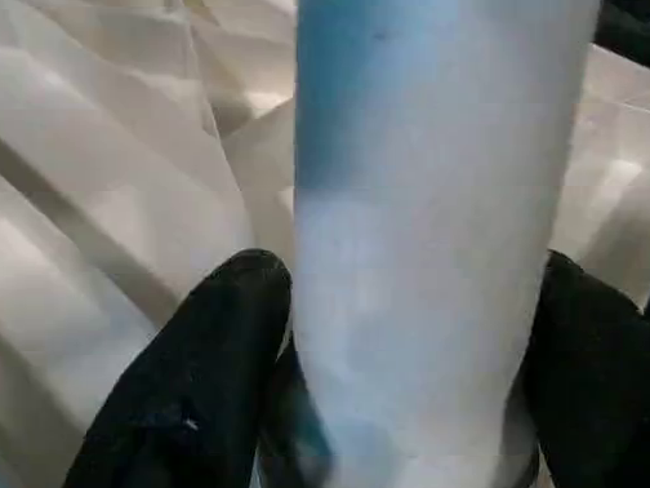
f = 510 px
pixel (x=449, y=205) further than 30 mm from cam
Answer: yes
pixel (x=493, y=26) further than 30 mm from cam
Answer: yes
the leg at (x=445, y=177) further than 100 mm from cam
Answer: no
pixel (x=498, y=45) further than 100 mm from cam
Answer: no
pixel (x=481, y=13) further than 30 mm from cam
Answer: yes
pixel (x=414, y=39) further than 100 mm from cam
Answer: no
